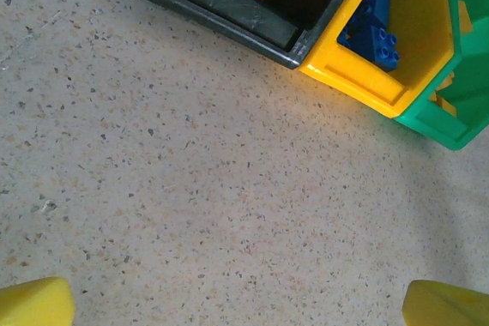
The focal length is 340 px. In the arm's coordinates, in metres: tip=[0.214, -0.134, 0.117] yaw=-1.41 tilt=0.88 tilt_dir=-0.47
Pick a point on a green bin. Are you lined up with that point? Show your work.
Green bin: pixel (473, 63)
Where the gripper would land if lowered vertically: (122, 268)
Offset right in the image ≈ 0.345 m
Offset up in the image ≈ 0.205 m
Image right, in the arm's axes = (cos(yaw), sin(yaw)) = (cos(-1.41), sin(-1.41)) = (0.160, -0.987)
Image up, in the arm's axes = (-sin(yaw), cos(yaw)) = (0.987, 0.160)
Move = offset right * image right + offset up * image up = 0.345 * (0.160, -0.987) + 0.205 * (0.987, 0.160) = (0.258, -0.308) m
Goal = tip + move = (0.214, -0.134) + (0.258, -0.308) = (0.472, -0.442) m
Length of the move = sqrt(0.258^2 + (-0.308)^2) = 0.402 m
Lined up (within 0.02 m)? 0.402 >= 0.02, so no
